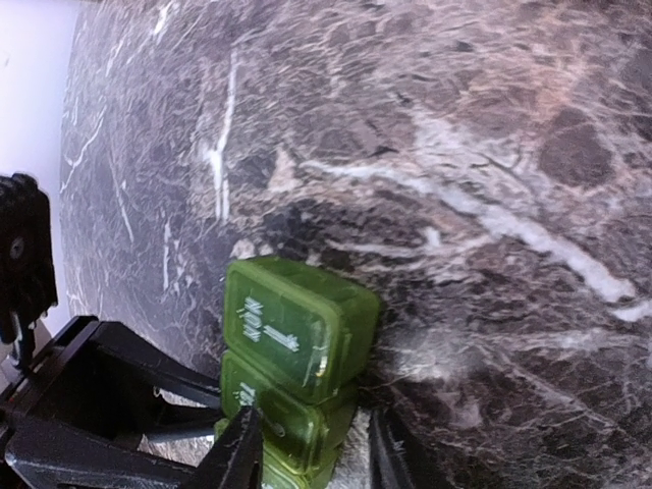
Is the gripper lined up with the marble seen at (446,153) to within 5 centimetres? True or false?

False.

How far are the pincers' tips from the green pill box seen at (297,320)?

About 4 centimetres.

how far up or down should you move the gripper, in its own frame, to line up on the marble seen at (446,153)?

7 centimetres up.

